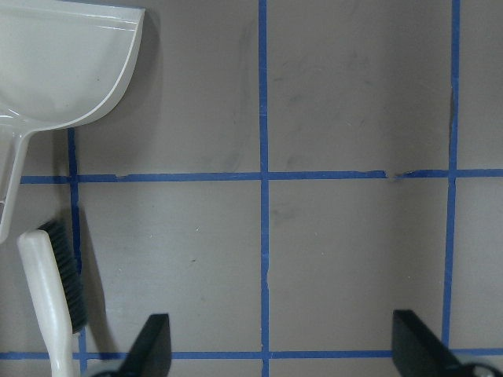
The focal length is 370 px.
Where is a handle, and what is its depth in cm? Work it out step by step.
Position in the image: (34, 243)
Edge pixels: (35, 308), (65, 300)
Size in pixels = sqrt((65 - 35)^2 + (308 - 300)^2) = 31 px
Physical size ≈ 3.4 cm
Depth = focal length * physical size / size in pixels = 370 * 3.4 / 31 = 40.6 cm
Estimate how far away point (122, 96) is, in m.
0.455
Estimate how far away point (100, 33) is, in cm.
44.6
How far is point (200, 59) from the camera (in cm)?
44.9
